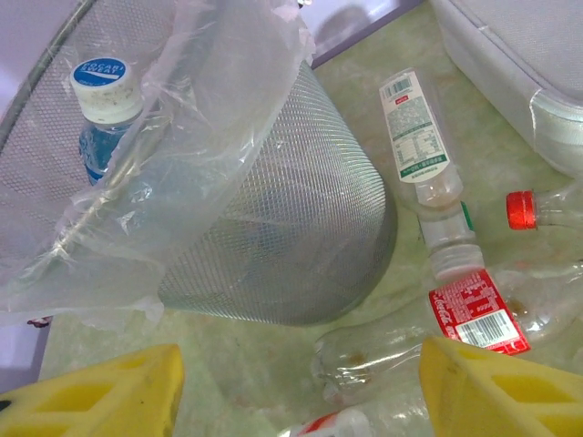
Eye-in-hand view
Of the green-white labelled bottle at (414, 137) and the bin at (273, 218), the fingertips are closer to the bin.
